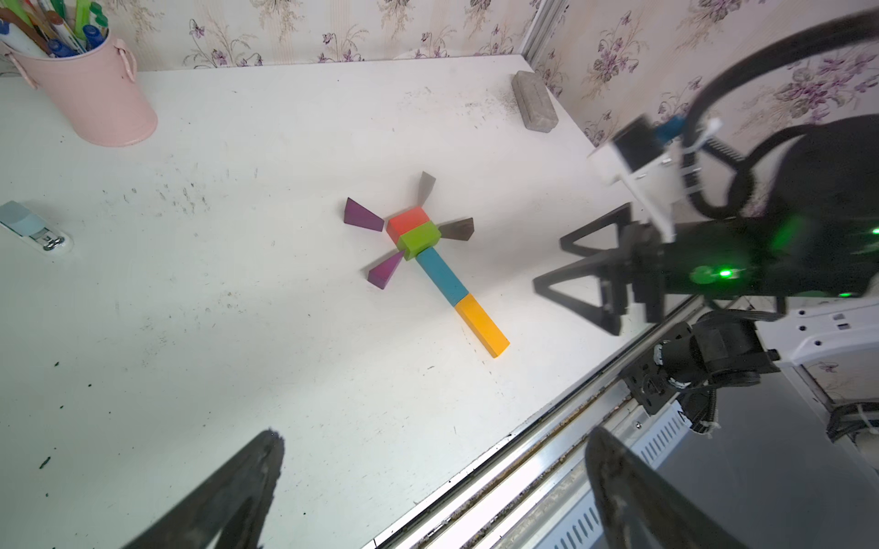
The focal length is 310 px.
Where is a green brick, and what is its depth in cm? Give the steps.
Pixel: (422, 237)
Edge pixels: (401, 250), (437, 227)
Span in the image = √((437 − 401)² + (250 − 227)²) = 43 px
Real span ≈ 6.5 cm
Distance = focal length × real span / span in the image = 310 × 6.5 / 43 = 46.9 cm
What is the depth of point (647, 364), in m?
0.502
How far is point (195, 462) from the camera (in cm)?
30.7
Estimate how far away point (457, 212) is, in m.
0.540
